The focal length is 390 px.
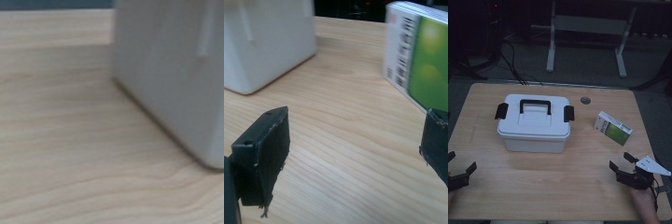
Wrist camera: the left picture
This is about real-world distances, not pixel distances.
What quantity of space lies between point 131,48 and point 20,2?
4.981ft

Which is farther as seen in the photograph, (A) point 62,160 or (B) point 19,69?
(B) point 19,69

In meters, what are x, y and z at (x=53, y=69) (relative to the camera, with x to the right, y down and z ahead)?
(-0.054, -0.039, 0.361)

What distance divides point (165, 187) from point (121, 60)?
0.133 meters

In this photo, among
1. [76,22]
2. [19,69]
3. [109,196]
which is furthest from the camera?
[76,22]

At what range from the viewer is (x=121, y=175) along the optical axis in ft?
0.766

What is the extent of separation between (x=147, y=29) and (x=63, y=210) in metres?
0.144

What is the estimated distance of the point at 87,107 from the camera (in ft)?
0.996

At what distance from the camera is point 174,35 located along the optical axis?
0.251 m

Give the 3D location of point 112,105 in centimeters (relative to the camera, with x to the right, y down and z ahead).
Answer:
(0.1, -0.5, 31.2)

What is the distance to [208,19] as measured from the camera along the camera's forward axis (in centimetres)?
21.8

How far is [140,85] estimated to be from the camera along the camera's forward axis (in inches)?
12.01

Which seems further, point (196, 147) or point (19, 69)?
point (19, 69)

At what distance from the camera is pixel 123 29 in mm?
315

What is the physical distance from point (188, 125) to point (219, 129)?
0.087 feet

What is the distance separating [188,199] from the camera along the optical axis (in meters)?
0.221

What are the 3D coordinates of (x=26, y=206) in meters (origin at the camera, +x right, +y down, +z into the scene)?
(-0.045, 0.049, 0.201)

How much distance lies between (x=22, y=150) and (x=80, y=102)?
0.261ft

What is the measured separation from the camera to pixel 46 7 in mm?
1765

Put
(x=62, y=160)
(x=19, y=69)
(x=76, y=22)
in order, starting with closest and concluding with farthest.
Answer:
(x=62, y=160) < (x=19, y=69) < (x=76, y=22)

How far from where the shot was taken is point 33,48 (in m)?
0.405

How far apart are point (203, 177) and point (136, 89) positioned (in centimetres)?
9.8
